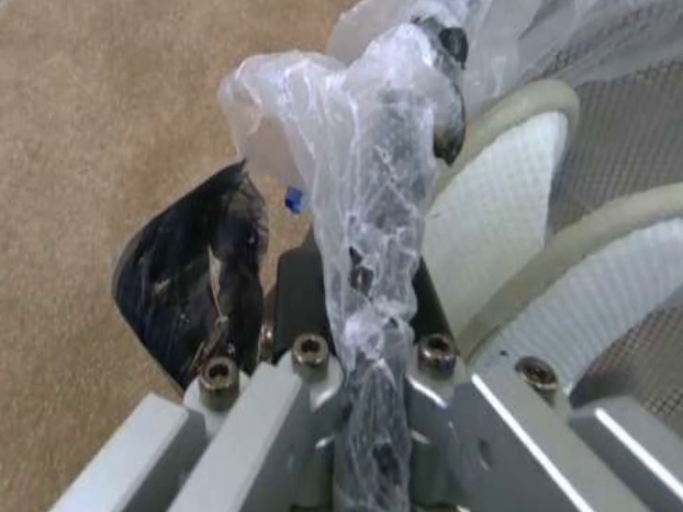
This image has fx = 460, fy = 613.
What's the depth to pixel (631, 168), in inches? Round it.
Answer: 7
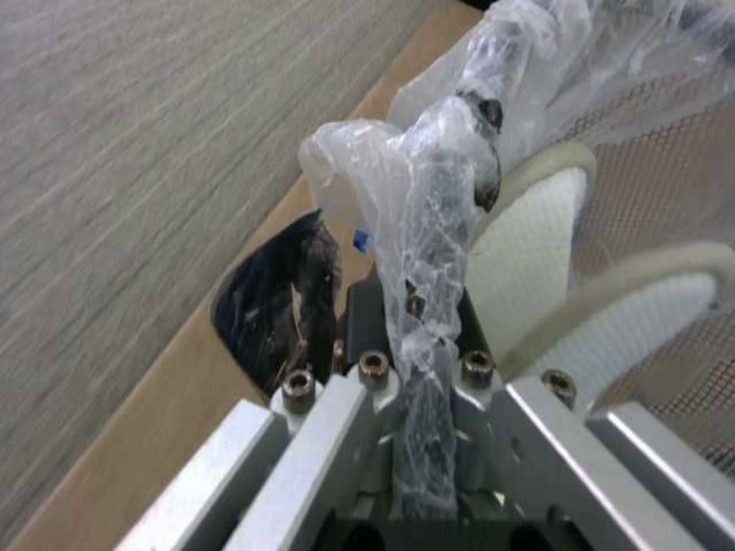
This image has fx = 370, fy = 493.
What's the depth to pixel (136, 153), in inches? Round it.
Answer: 23
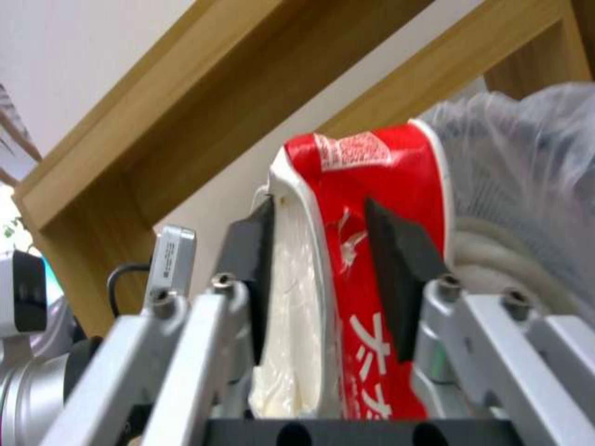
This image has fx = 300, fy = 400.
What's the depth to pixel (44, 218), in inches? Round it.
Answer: 24
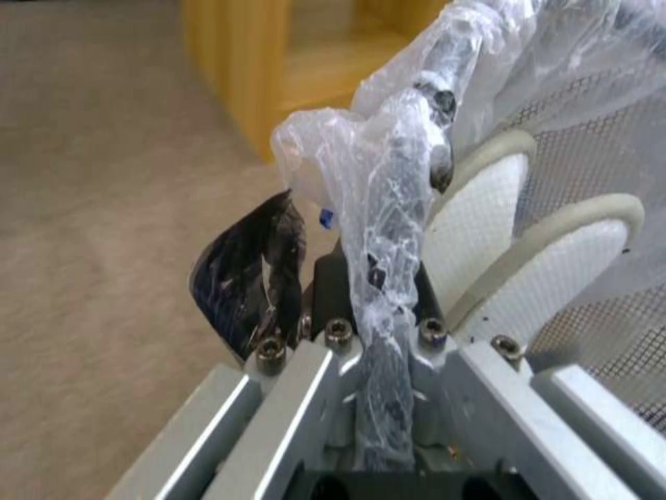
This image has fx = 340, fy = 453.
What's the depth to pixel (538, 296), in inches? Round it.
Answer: 6
